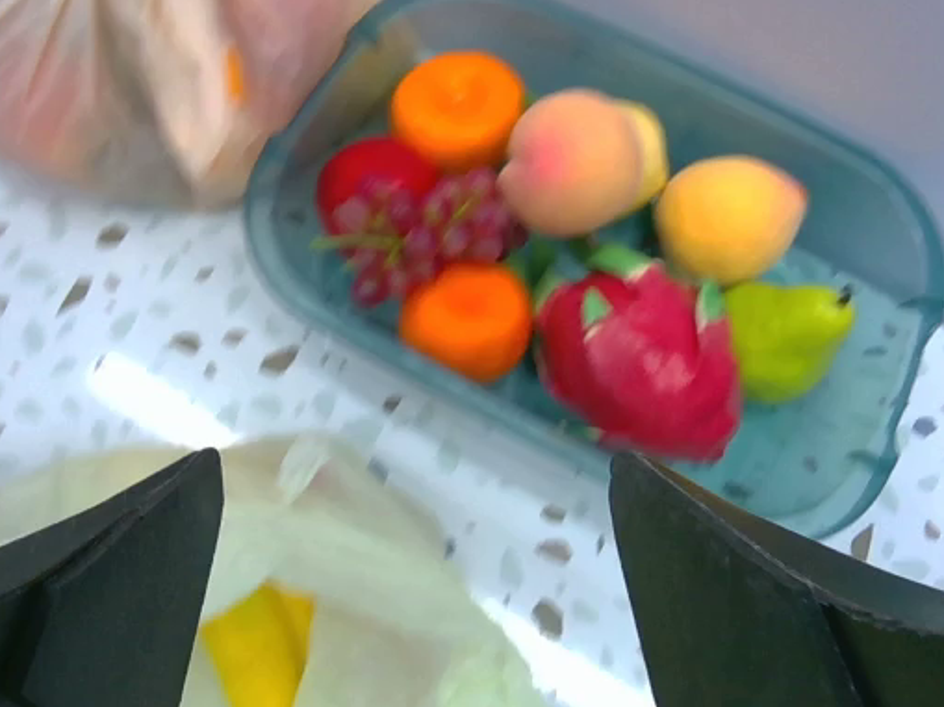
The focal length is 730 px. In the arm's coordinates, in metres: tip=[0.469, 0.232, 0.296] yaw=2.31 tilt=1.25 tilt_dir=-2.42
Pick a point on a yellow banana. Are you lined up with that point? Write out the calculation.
Yellow banana: pixel (245, 665)
Spot straight below the gripper: (400, 556)
Gap right in the picture: about -0.066 m
Gap up in the picture: about -0.038 m
Picture right, in the arm's axes = (cos(yaw), sin(yaw)) = (cos(2.31), sin(2.31)) = (-0.674, 0.739)
Picture up, in the arm's axes = (-sin(yaw), cos(yaw)) = (-0.739, -0.674)
Move = gap right * picture right + gap up * picture up = -0.066 * (-0.674, 0.739) + (-0.038) * (-0.739, -0.674) = (0.073, -0.023) m
Goal = tip + move = (0.469, 0.232) + (0.073, -0.023) = (0.542, 0.209) m
Length of the move = sqrt(0.073^2 + (-0.023)^2) = 0.077 m
Lined up (within 0.02 m)? 0.077 >= 0.02, so no
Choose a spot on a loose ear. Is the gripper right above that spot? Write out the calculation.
Loose ear: pixel (299, 470)
Spot straight below the gripper: (400, 556)
Gap right in the picture: about -0.041 m
Gap up in the picture: about 0.035 m
Picture right, in the arm's axes = (cos(yaw), sin(yaw)) = (cos(2.31), sin(2.31)) = (-0.674, 0.739)
Picture up, in the arm's axes = (-sin(yaw), cos(yaw)) = (-0.739, -0.674)
Move = gap right * picture right + gap up * picture up = -0.041 * (-0.674, 0.739) + 0.035 * (-0.739, -0.674) = (0.002, -0.054) m
Goal = tip + move = (0.469, 0.232) + (0.002, -0.054) = (0.471, 0.178) m
Length of the move = sqrt(0.002^2 + (-0.054)^2) = 0.054 m
Lined up (within 0.02 m)? 0.054 >= 0.02, so no
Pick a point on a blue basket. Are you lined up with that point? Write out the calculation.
Blue basket: pixel (907, 240)
Spot straight below the gripper: (400, 556)
Gap right in the picture: about 0.285 m
Gap up in the picture: about 0.184 m
Picture right, in the arm's axes = (cos(yaw), sin(yaw)) = (cos(2.31), sin(2.31)) = (-0.674, 0.739)
Picture up, in the arm's axes = (-sin(yaw), cos(yaw)) = (-0.739, -0.674)
Move = gap right * picture right + gap up * picture up = 0.285 * (-0.674, 0.739) + 0.184 * (-0.739, -0.674) = (-0.328, 0.087) m
Goal = tip + move = (0.469, 0.232) + (-0.328, 0.087) = (0.141, 0.319) m
Length of the move = sqrt((-0.328)^2 + 0.087^2) = 0.339 m
Lined up (within 0.02 m)? 0.339 >= 0.02, so no
